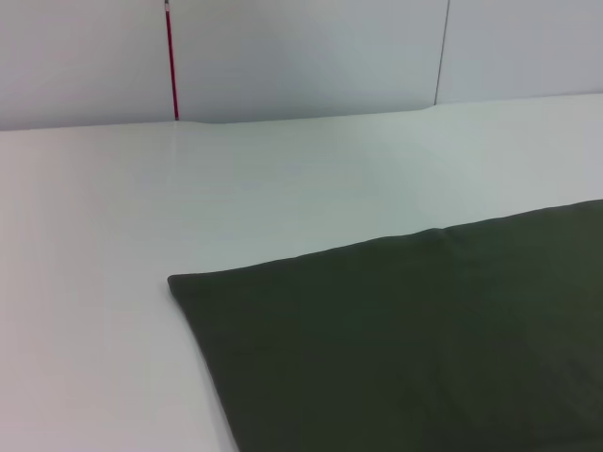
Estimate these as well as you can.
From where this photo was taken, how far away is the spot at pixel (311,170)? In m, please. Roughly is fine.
0.64 metres
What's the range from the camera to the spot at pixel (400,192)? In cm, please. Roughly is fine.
60 centimetres
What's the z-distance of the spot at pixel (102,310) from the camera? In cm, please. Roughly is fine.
41 centimetres
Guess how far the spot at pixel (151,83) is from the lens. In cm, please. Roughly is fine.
77 centimetres
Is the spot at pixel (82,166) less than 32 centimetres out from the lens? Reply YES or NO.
NO
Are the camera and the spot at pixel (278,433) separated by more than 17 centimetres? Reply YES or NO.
YES
